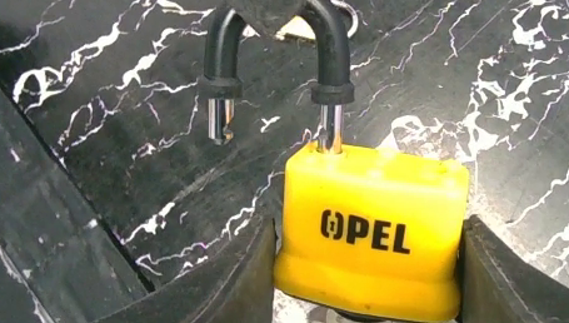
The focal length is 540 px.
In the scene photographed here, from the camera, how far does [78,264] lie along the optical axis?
1.325 feet

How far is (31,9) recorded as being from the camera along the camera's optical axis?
434mm

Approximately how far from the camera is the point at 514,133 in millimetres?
363

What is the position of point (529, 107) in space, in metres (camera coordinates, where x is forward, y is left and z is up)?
(0.363, -0.174, 0.039)

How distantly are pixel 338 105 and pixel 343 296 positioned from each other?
0.04m

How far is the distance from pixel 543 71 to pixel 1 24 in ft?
1.31

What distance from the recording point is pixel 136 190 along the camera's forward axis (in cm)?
40.3

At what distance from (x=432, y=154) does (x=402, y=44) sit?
8.3 cm

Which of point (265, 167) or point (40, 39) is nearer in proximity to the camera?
point (265, 167)

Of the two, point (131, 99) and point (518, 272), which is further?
point (131, 99)

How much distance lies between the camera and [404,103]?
37.9cm

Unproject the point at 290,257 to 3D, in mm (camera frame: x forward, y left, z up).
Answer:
(133, -2, -23)

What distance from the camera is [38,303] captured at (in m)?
0.40

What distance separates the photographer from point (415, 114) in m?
0.38

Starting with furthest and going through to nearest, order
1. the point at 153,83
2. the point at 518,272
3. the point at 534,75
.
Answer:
the point at 153,83 > the point at 534,75 > the point at 518,272

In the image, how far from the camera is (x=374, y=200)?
0.400 feet

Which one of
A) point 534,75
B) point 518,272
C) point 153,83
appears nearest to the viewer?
point 518,272

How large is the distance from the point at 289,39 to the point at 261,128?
68mm

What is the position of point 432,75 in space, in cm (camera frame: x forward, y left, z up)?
(37.8, -10.6, 6.2)

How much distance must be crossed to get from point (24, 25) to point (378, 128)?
0.27 m

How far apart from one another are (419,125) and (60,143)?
256 millimetres

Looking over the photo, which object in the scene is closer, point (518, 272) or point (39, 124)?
point (518, 272)

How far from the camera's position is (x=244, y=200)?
38.9 cm
